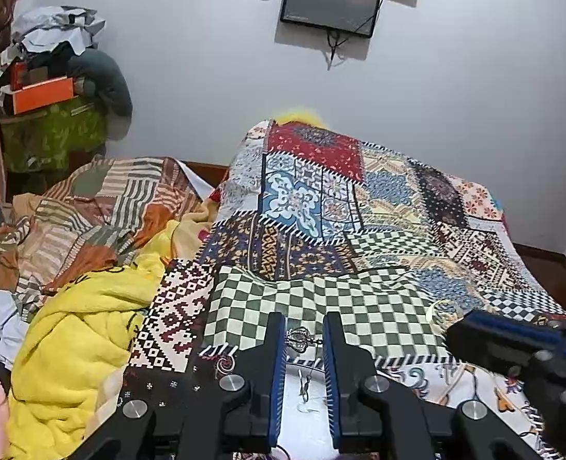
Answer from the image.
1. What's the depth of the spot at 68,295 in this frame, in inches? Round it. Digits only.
13
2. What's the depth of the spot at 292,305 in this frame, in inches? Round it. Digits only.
13
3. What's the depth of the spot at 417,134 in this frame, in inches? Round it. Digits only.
56
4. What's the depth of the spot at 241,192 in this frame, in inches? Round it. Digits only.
24
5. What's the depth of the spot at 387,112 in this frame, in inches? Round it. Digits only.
54
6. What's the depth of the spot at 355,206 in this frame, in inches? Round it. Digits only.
26
